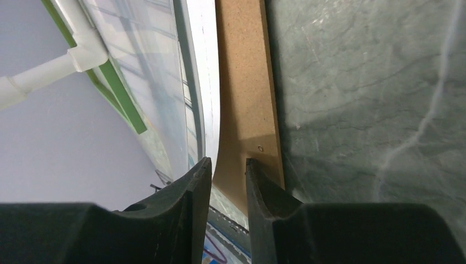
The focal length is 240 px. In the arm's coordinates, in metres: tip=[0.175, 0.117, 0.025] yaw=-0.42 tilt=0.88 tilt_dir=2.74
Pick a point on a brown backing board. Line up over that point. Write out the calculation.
Brown backing board: at (249, 139)
Going straight down, the gripper lands at: (241, 151)
Gap right in the picture ≈ 0.006 m
Gap up in the picture ≈ 0.018 m
Picture right, in the arm's axes = (cos(yaw), sin(yaw)) = (cos(-0.42), sin(-0.42)) = (0.913, -0.408)
Picture up, in the arm's axes = (-sin(yaw), cos(yaw)) = (0.408, 0.913)
Move = gap right × picture right + gap up × picture up = 0.006 × (0.913, -0.408) + 0.018 × (0.408, 0.913) = (0.013, 0.014) m
New position = tip + move = (0.175, 0.117) + (0.013, 0.014) = (0.188, 0.131) m
Length of the move = √(0.013² + 0.014²) = 0.019 m
Lined up to begin with (within 0.02 m)? 0.019 < 0.02, so yes
